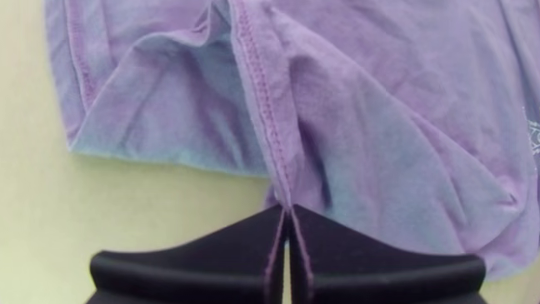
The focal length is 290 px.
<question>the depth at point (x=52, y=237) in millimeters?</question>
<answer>~125 mm</answer>
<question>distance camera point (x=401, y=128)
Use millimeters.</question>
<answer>~166 mm</answer>
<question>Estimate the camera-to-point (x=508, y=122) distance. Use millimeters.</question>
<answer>~207 mm</answer>
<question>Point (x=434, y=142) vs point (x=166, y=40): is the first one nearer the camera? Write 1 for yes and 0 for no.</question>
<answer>0</answer>
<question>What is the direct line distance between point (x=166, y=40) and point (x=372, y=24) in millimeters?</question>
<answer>~130 mm</answer>
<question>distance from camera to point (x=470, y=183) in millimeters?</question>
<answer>~188 mm</answer>
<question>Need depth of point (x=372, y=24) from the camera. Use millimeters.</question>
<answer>~169 mm</answer>
